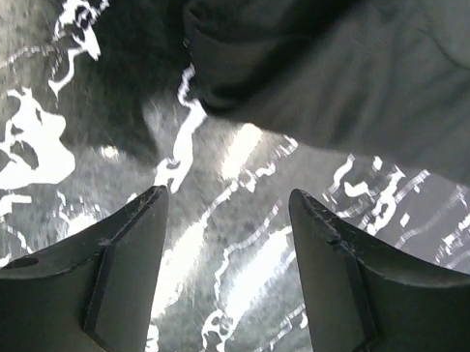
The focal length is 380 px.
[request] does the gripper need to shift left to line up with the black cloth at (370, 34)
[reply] No
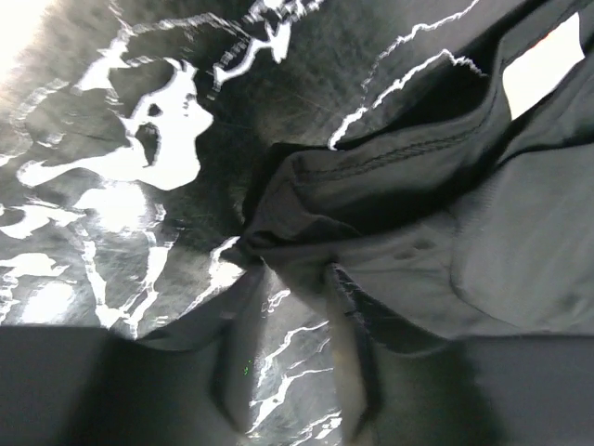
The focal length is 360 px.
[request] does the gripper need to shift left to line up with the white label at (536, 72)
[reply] No
